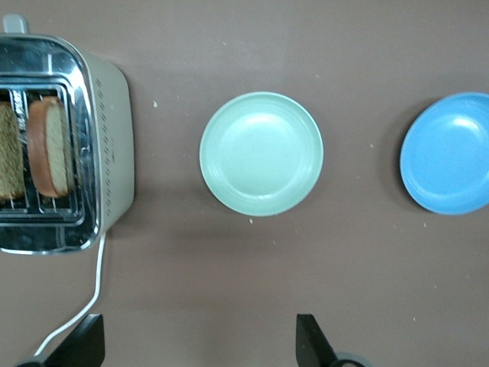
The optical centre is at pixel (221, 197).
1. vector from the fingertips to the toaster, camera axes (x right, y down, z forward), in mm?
[-204, -200, 176]
